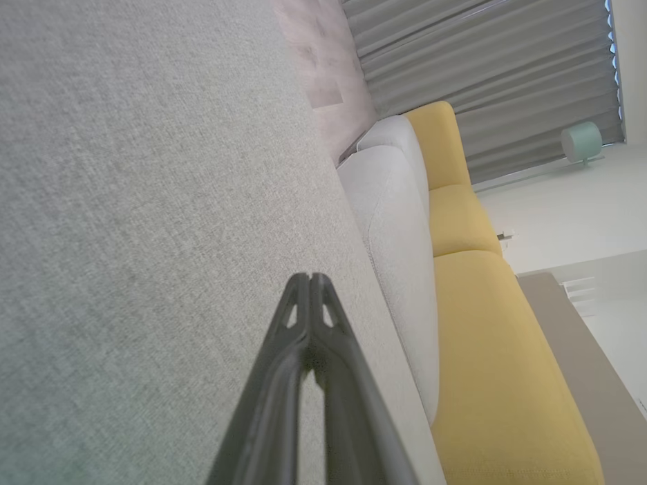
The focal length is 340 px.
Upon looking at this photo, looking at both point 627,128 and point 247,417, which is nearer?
point 247,417

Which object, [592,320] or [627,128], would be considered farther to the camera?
[627,128]

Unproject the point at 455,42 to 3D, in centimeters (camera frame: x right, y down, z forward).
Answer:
(118.6, -180.8, 314.3)

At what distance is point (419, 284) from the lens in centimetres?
85.4

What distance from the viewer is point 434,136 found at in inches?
106.20

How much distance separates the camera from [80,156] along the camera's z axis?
11.6cm

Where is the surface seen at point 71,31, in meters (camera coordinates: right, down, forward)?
(-0.097, -0.081, 0.124)

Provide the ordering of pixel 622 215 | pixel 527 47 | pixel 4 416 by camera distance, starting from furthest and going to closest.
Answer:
pixel 527 47 → pixel 622 215 → pixel 4 416

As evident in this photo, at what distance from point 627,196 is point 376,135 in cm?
177.3

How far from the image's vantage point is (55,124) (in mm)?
111

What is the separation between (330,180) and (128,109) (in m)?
0.237

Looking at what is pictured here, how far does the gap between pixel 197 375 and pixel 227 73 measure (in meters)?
0.183

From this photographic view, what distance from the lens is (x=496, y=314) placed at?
3.900ft

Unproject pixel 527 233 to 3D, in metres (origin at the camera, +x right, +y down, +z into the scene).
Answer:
(1.344, -0.060, 2.287)

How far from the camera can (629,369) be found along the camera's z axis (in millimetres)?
1448

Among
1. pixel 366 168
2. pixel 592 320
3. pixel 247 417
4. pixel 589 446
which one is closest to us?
pixel 247 417

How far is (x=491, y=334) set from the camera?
1098mm

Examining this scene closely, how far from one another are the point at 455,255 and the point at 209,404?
1.696m

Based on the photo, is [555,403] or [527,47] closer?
[555,403]

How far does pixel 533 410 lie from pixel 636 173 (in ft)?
8.491

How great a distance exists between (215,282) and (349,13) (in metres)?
3.762

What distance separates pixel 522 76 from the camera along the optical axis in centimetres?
313.5

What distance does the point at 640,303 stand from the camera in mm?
1747
